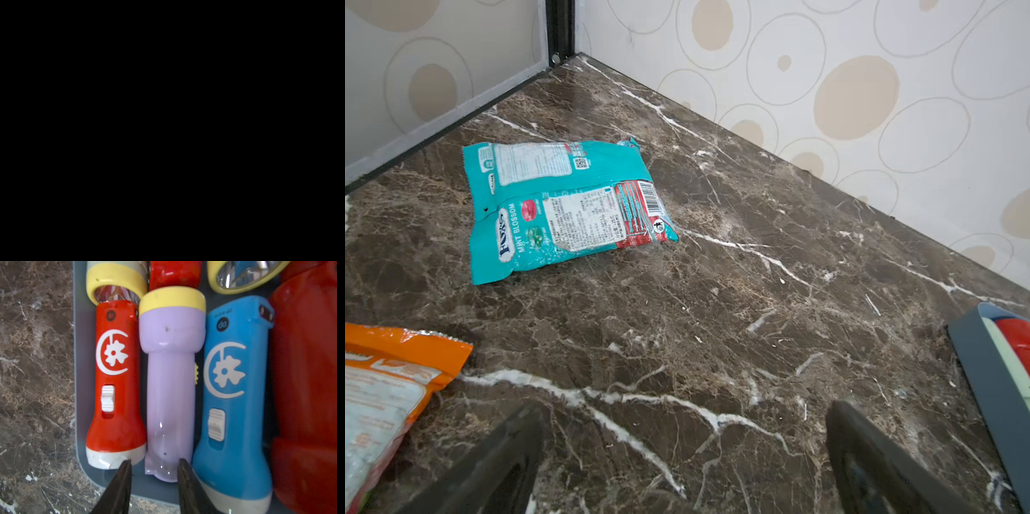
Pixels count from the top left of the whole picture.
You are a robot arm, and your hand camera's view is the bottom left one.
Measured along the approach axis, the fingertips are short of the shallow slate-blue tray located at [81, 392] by 3 cm.
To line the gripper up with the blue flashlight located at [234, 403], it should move 5 cm right and 4 cm up.
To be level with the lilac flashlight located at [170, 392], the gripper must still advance 2 cm.
